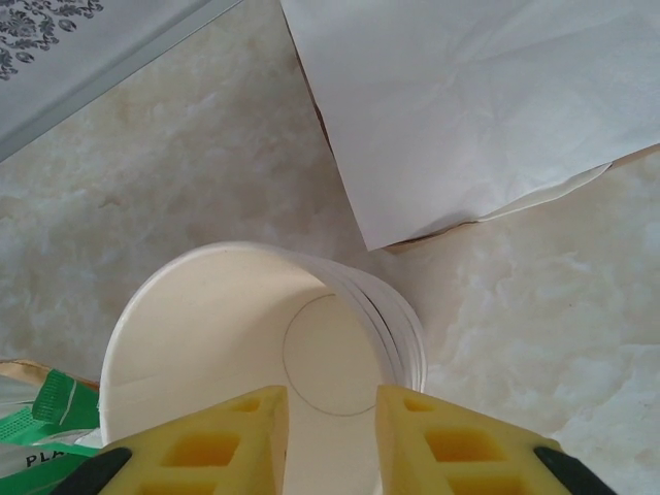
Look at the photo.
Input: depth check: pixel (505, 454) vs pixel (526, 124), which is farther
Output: pixel (526, 124)
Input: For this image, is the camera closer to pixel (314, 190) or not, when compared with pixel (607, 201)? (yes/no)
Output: no
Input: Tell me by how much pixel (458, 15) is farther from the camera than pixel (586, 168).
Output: 4.0 cm
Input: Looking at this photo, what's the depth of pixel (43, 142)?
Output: 44.2 cm
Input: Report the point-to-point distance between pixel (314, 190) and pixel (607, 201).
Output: 20.7 cm
